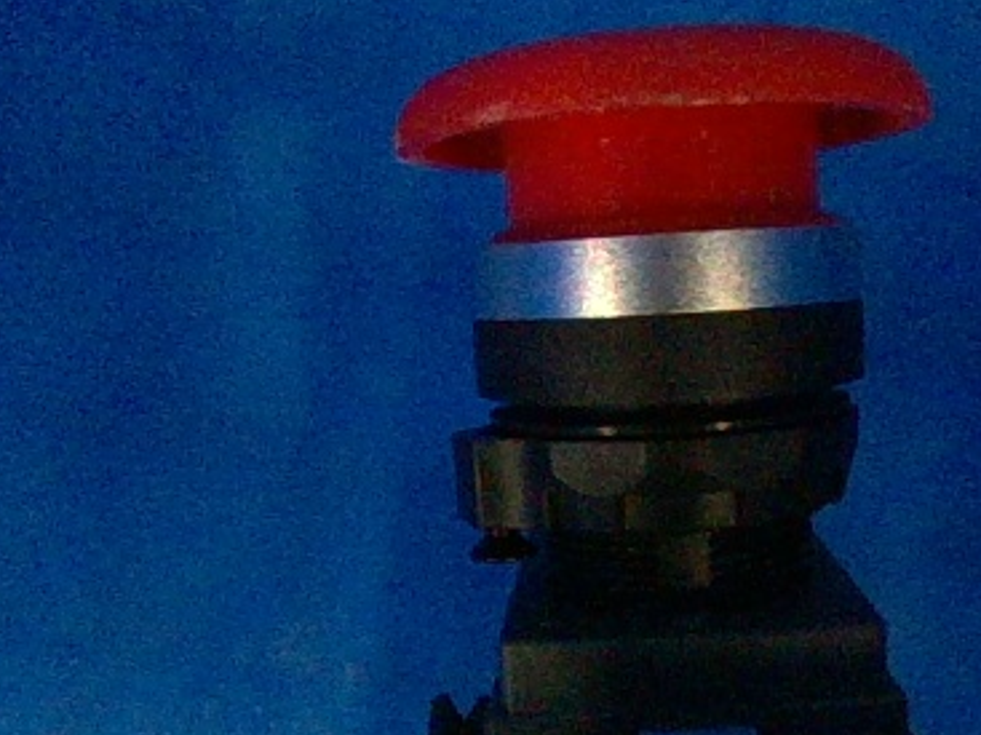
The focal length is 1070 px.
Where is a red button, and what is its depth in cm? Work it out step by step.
Location: (688, 124)
Opposite edges: (399, 145), (928, 114)
Apparent size = √((928 - 399)² + (145 - 114)²) = 530 px
True size ≈ 3.9 cm
Depth = focal length · true size / apparent size = 1070 · 3.9 / 530 = 7.9 cm
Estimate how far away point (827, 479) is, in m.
0.08
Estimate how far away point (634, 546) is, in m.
0.08
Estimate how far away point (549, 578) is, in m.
0.08
